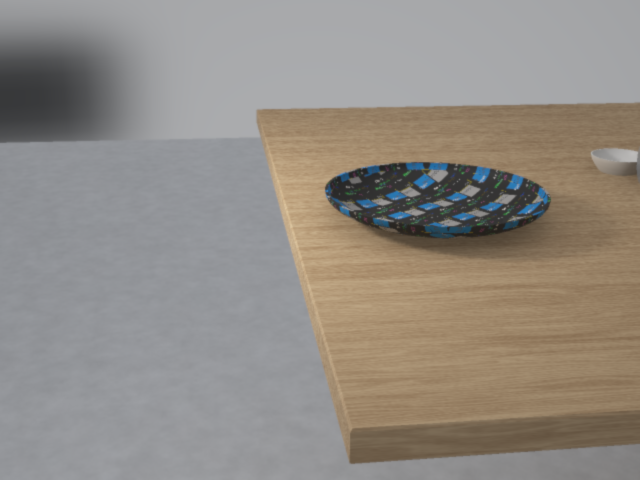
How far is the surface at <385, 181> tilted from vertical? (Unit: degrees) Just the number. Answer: 63
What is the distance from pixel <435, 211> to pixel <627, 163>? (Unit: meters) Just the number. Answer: 0.346
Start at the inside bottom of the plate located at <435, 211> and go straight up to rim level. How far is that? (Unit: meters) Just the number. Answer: 0.031
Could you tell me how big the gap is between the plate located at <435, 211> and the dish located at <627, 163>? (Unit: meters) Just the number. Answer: 0.198
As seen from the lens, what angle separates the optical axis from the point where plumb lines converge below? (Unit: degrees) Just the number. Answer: 70
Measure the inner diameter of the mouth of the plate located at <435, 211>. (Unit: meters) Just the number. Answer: 0.269
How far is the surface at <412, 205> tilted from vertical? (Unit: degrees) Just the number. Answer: 90
